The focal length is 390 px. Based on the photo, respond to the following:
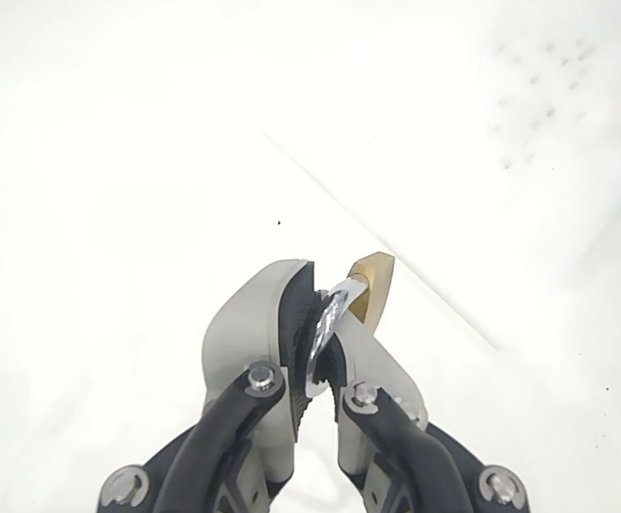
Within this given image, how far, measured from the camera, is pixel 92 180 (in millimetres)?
220

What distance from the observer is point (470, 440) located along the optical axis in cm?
20.8

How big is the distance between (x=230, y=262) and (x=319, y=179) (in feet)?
0.233

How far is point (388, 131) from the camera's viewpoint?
0.241 meters

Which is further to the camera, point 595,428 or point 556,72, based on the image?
point 556,72

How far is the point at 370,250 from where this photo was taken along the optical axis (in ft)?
0.736

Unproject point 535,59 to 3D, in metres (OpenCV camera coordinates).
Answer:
(0.151, -0.133, 0.262)

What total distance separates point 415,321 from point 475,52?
182 mm

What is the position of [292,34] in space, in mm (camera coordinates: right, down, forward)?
(-11, -137, 250)

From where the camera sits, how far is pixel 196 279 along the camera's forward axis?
0.698ft

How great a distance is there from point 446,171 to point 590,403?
17.0 centimetres

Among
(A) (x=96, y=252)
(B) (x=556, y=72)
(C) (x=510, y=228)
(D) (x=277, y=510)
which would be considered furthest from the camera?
(B) (x=556, y=72)

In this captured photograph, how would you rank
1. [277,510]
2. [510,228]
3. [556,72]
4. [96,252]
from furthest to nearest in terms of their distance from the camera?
1. [556,72]
2. [510,228]
3. [96,252]
4. [277,510]

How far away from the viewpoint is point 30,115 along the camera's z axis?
22.5cm

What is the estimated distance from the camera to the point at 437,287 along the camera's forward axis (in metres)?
0.224

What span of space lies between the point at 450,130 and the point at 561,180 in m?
0.080

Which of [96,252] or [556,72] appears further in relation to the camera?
[556,72]

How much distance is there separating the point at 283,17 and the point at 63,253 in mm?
193

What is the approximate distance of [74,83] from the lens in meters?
0.231

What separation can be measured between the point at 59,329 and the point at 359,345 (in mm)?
180

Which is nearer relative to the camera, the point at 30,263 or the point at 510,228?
the point at 30,263

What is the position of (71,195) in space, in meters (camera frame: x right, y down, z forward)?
(-0.132, -0.034, 0.217)

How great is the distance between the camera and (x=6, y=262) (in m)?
0.206
